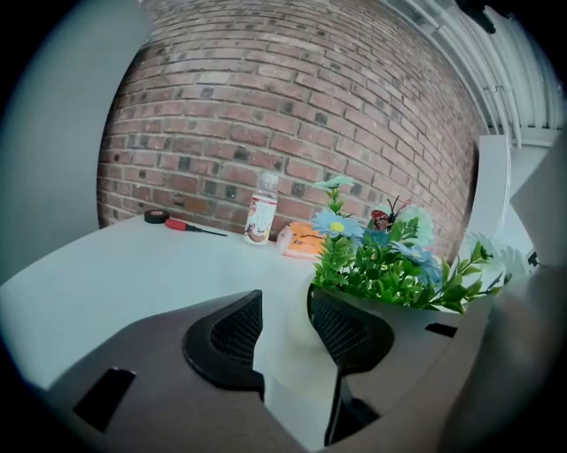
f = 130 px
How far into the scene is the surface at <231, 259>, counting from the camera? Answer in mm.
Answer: 256 mm
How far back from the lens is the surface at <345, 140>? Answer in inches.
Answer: 14.2 in
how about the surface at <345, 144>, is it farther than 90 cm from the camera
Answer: no
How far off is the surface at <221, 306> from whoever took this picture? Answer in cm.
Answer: 6.2 cm
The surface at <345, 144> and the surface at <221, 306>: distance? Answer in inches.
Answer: 19.0 in
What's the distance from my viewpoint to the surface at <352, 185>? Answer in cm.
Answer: 40.8 cm
